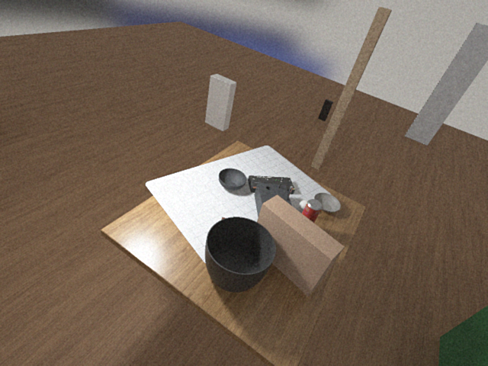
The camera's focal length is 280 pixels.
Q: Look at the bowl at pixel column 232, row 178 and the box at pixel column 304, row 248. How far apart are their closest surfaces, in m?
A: About 0.202 meters
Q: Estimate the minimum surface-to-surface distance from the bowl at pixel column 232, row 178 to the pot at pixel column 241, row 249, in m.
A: About 0.228 meters
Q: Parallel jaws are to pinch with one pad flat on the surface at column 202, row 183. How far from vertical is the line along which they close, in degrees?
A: About 0 degrees
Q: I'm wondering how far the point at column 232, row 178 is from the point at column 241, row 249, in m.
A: About 0.350 meters
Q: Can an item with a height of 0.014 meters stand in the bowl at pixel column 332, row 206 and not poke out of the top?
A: Yes
